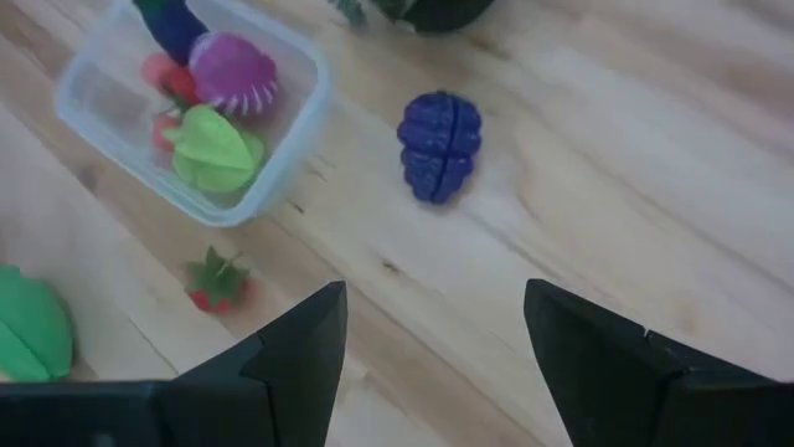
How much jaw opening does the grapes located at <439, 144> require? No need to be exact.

4 cm.

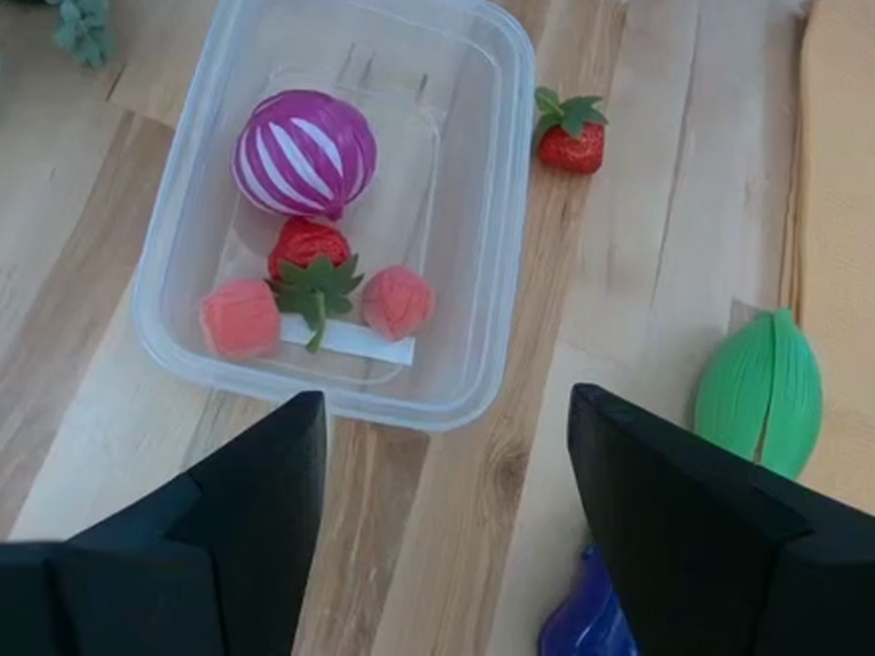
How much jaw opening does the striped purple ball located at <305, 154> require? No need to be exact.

5 cm.

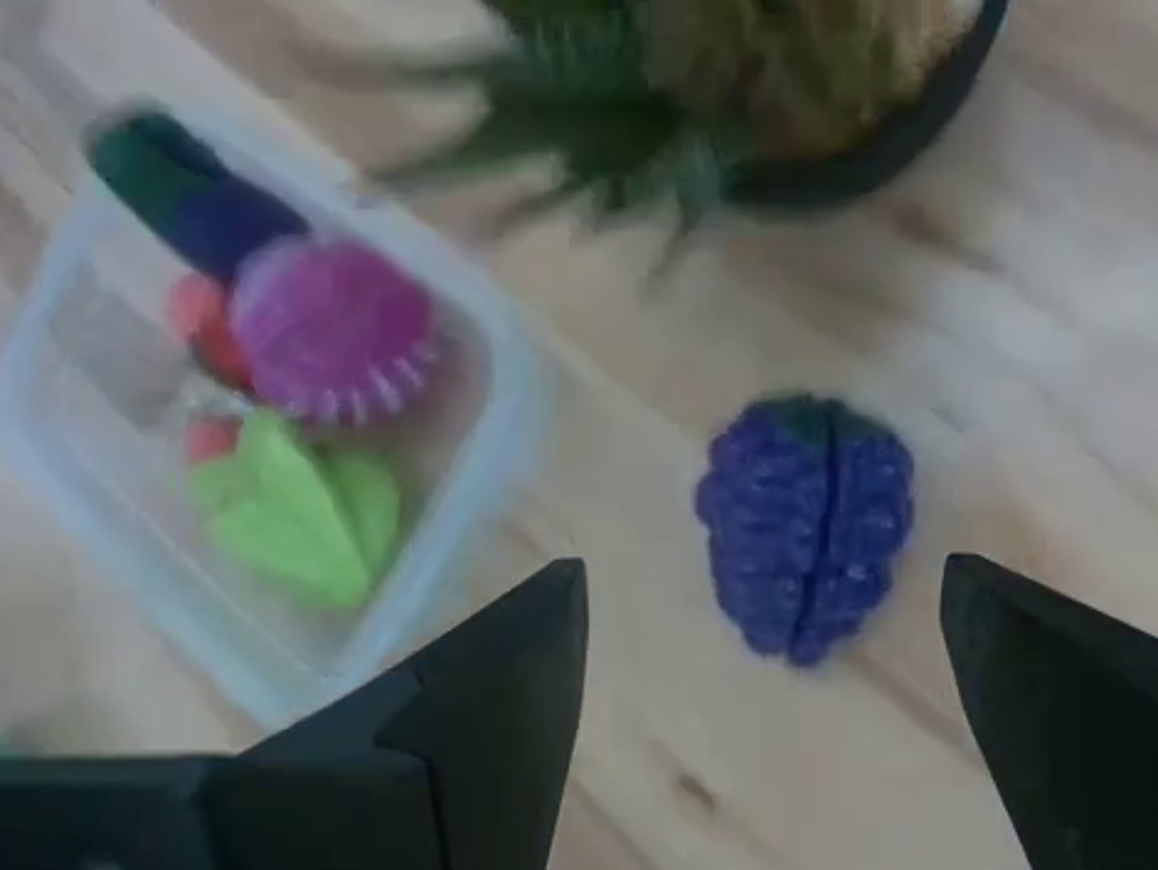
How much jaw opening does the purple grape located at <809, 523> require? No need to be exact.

5 cm.

